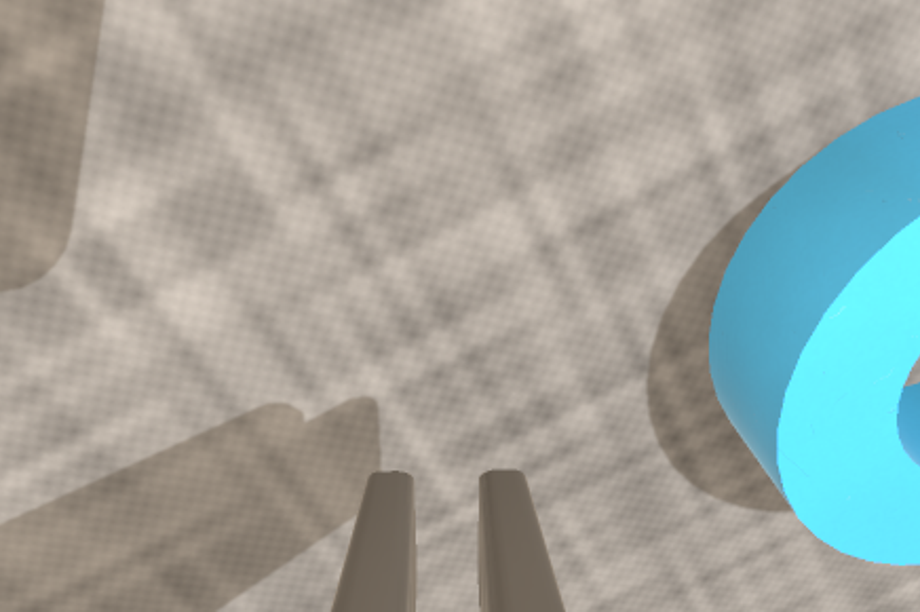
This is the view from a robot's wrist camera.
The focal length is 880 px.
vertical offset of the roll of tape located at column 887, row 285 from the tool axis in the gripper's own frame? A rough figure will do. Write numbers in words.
up two centimetres
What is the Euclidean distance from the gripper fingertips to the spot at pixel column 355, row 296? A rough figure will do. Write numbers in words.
three centimetres
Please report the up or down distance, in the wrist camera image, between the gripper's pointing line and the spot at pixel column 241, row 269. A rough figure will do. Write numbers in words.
up two centimetres
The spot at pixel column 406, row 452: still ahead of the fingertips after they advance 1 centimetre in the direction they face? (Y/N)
Y
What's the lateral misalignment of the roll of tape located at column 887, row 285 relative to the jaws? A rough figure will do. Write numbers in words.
right five centimetres
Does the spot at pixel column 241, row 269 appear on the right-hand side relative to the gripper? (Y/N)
N
